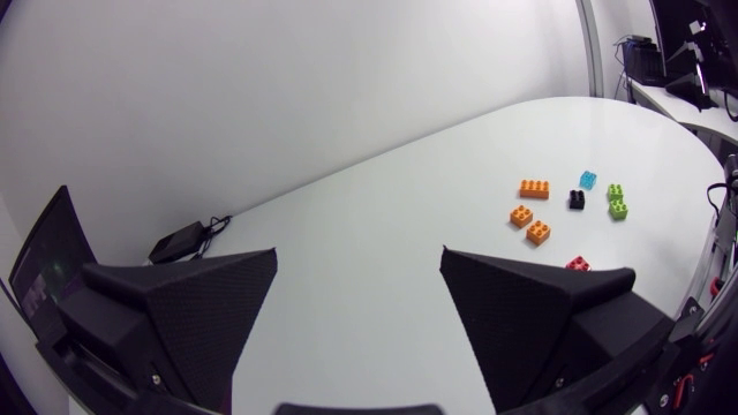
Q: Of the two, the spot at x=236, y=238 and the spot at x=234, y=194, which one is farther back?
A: The spot at x=234, y=194.
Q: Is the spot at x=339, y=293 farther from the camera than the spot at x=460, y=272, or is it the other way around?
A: The spot at x=339, y=293.
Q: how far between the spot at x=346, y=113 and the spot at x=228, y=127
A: 37.6 cm.
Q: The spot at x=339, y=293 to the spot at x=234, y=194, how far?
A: 59.2 cm.
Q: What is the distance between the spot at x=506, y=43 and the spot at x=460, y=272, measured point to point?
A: 105.3 cm.
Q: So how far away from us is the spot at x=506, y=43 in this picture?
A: 77.8 cm.
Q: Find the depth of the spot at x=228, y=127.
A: 73.7 cm.
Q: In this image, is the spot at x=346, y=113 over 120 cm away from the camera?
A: Nope.
